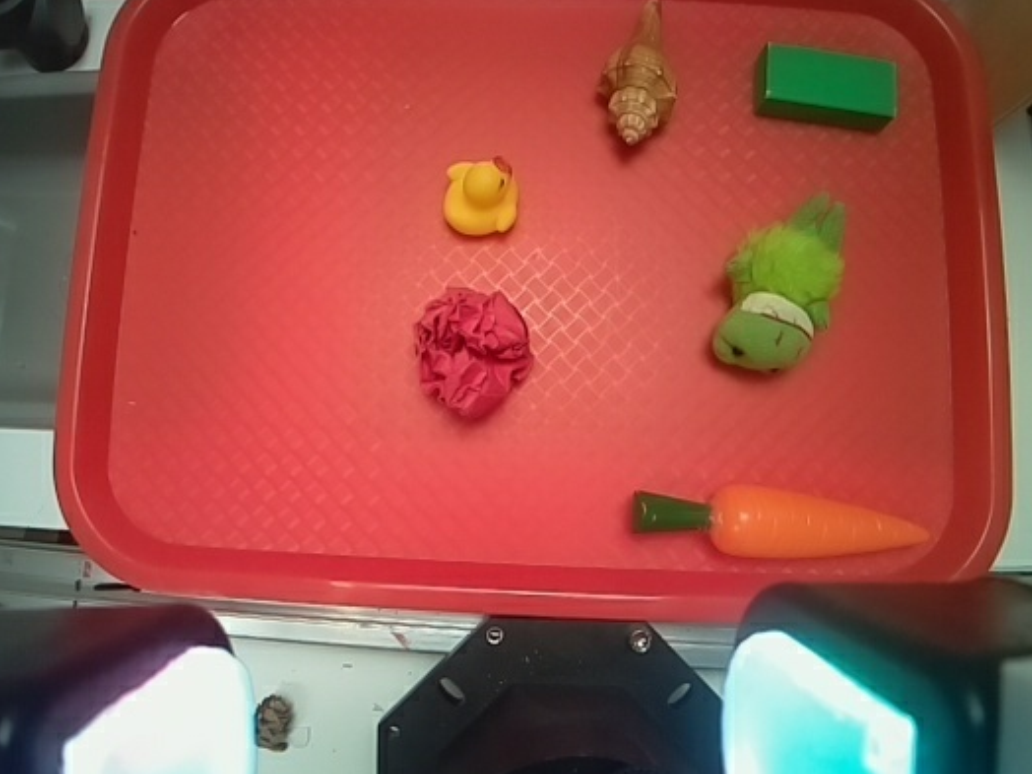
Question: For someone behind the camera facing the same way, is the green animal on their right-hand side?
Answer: Yes

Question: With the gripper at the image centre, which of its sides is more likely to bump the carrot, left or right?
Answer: Right

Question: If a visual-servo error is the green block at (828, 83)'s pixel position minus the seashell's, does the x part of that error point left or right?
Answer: Right

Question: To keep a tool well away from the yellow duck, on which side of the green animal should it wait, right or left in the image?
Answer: Right

